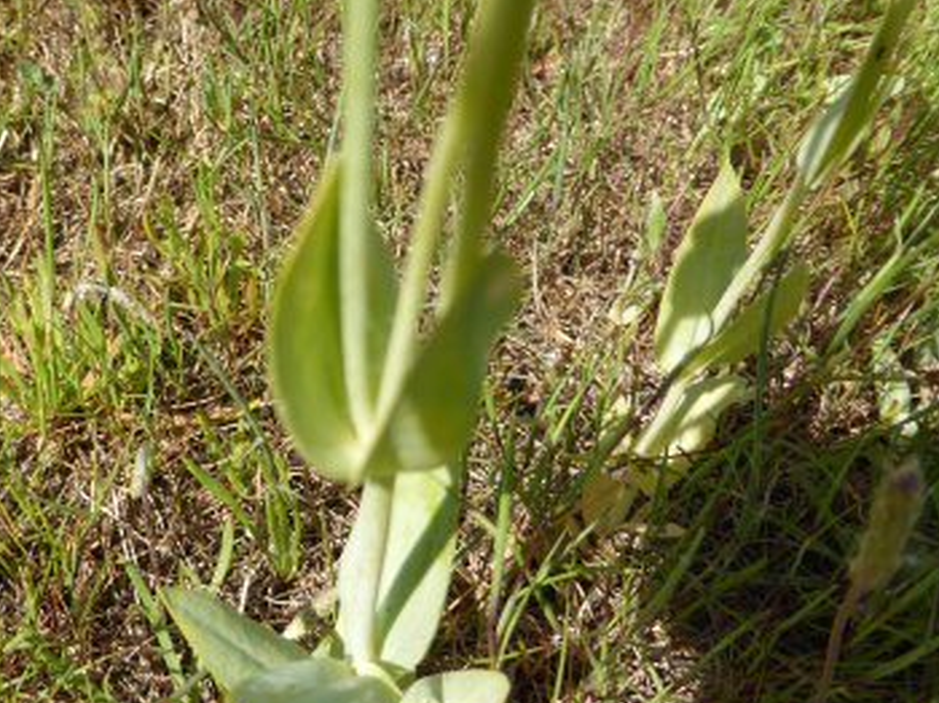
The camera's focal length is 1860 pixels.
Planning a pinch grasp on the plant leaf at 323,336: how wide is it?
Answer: About 0.015 metres.
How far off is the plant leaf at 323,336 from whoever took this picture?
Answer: About 0.240 metres.
